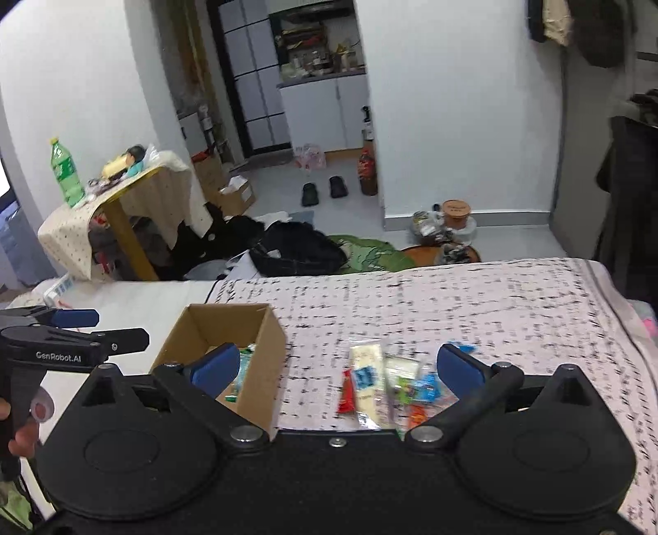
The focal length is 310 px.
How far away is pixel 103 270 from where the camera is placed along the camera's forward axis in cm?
120.4

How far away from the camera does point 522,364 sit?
14.57 inches

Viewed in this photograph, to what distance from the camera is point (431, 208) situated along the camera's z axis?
4.863ft

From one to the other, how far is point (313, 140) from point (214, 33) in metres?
1.71

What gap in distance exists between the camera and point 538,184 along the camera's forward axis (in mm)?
1279

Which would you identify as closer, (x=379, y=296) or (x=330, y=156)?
(x=379, y=296)

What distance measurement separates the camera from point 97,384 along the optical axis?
66mm

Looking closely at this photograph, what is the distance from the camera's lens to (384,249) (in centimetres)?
144.3

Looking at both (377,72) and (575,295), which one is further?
(377,72)

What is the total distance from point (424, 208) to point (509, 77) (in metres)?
0.79

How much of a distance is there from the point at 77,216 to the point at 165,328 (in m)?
0.42

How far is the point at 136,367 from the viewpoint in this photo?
1.649ft

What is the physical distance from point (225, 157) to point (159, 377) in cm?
343.2

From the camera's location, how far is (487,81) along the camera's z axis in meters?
1.03

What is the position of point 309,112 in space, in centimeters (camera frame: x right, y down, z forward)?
(-23.3, -133.9, 234.7)

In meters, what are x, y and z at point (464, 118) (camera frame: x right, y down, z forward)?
(0.568, -0.681, 1.164)

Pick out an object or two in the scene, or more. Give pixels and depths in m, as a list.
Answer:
- long pale yellow packet (366, 373): 0.381 m
- thin red stick-shaped packet (348, 391): 0.395 m
- black-and-white patterned cloth (473, 305): 0.483 m

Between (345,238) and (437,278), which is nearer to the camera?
(437,278)
